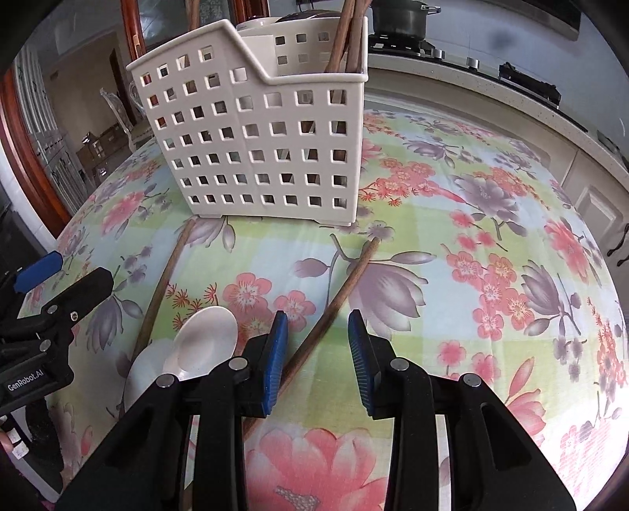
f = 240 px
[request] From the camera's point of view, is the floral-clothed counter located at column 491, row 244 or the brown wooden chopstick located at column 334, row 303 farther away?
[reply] floral-clothed counter
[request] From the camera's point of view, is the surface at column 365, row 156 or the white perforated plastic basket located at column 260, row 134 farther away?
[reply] surface at column 365, row 156
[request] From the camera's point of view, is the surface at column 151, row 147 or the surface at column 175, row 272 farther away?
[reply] surface at column 151, row 147
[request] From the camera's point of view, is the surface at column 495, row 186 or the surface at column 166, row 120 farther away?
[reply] surface at column 495, row 186
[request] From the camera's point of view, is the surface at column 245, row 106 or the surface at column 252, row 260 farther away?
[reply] surface at column 252, row 260
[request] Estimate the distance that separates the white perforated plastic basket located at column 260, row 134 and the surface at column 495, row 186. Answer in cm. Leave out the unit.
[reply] 25.2
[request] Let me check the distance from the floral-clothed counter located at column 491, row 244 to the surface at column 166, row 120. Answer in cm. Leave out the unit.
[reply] 26.0
